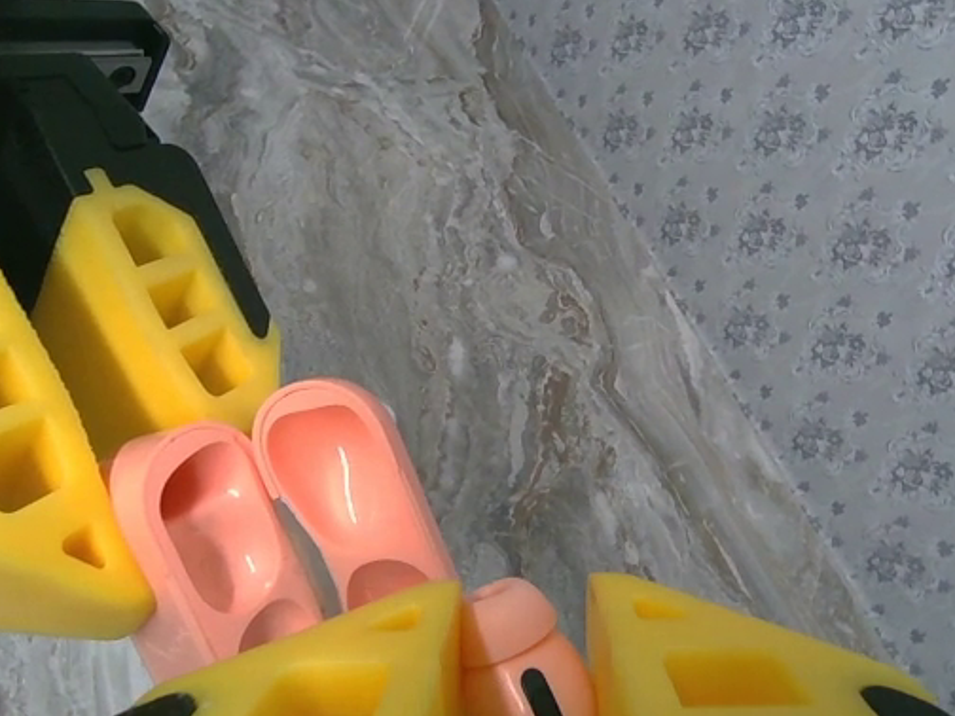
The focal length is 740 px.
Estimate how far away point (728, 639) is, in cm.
7.2
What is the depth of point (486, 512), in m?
0.484
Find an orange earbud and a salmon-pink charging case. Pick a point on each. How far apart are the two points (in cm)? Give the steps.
Orange earbud: at (525, 684), depth ≈ 8.4 cm
Salmon-pink charging case: at (198, 485), depth ≈ 11.6 cm
Difference in the image plane ≈ 5.4 cm
Depth difference = 11.6 − 8.4 = 3.2 cm
Straight-line distance = √(difference in the image plane² + depth difference²) = √(5.4² + 3.2²) = 6.3 cm
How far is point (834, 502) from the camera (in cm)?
63.5
